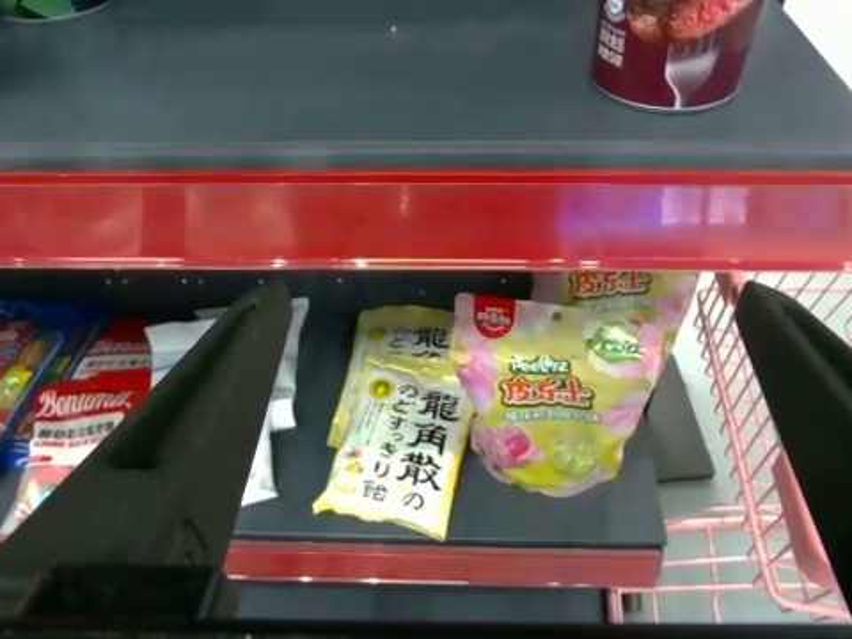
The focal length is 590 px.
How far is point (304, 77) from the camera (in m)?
0.28
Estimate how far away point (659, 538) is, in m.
0.54
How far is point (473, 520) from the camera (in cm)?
55.9
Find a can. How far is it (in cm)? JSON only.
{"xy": [671, 43], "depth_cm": 22.7}
